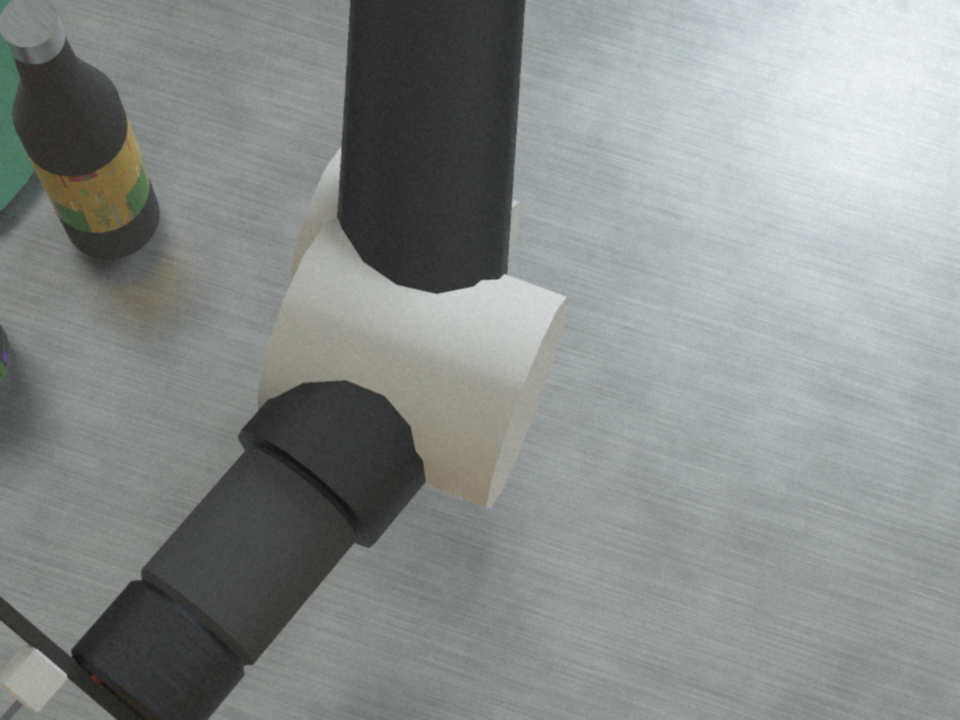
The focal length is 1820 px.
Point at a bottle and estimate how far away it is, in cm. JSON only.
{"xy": [77, 137], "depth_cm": 99.0}
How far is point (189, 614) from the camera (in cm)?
67.6
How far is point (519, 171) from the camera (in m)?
1.152
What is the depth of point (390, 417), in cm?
70.2
